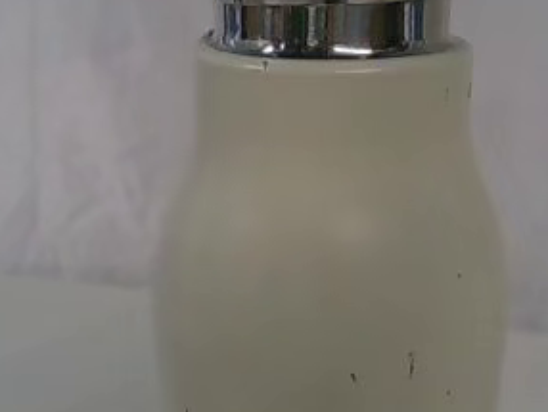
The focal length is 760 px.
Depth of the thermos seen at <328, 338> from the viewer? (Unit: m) About 0.115 m.
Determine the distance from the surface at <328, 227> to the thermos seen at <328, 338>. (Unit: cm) About 1.7 cm.
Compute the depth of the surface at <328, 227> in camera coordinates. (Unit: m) About 0.113 m.
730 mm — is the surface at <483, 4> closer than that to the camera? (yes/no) Yes.
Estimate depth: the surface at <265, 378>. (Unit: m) About 0.119 m.
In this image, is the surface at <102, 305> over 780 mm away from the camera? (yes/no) No.
